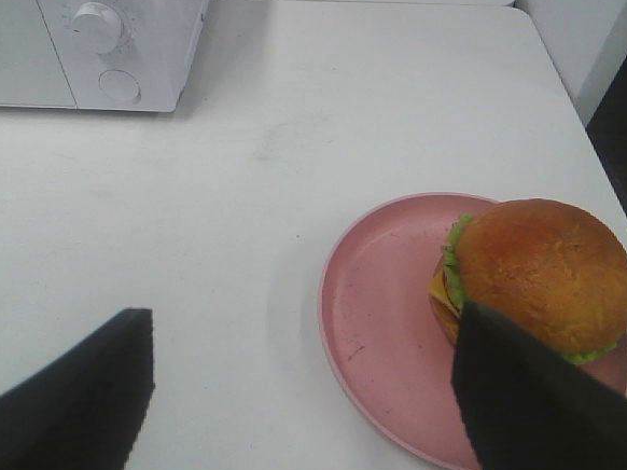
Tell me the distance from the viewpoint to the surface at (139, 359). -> roughly 10.9 cm
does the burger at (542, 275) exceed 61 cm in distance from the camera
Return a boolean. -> false
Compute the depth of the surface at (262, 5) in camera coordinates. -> roughly 66.3 cm
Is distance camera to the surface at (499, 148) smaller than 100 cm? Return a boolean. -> true
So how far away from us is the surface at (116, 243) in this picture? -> roughly 43.8 cm
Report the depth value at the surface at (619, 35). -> roughly 50.7 cm
